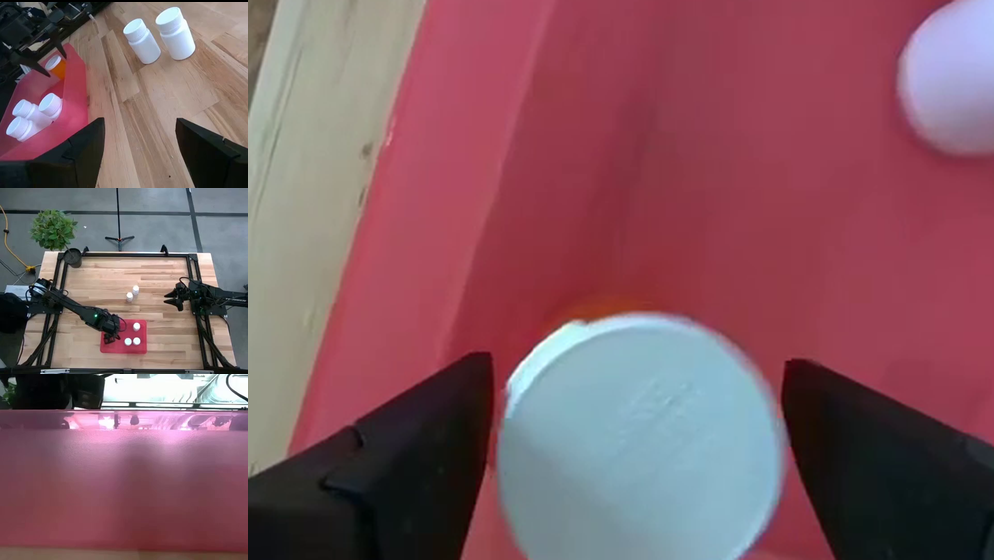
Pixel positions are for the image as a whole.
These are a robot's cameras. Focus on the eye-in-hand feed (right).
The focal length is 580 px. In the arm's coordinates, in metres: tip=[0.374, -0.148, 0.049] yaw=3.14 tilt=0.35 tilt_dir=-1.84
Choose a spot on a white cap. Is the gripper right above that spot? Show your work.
White cap: pixel (642, 453)
Spot straight below the gripper: (648, 388)
Error right in the image ~ -0.005 m
Error up in the image ~ -0.006 m
Image right, in the arm's axes = (cos(yaw), sin(yaw)) = (cos(3.14), sin(3.14)) = (-1.000, 0.002)
Image up, in the arm's axes = (-sin(yaw), cos(yaw)) = (-0.002, -1.000)
Move = error right * image right + error up * image up = -0.005 * (-1.000, 0.002) + (-0.006) * (-0.002, -1.000) = (0.005, 0.006) m
Target = tip + move = (0.374, -0.148) + (0.005, 0.006) = (0.379, -0.142) m
Length of the move = sqrt(0.005**2 + 0.006**2) = 0.008 m
Lined up (within 0.02 m)? 0.008 < 0.02, so yes
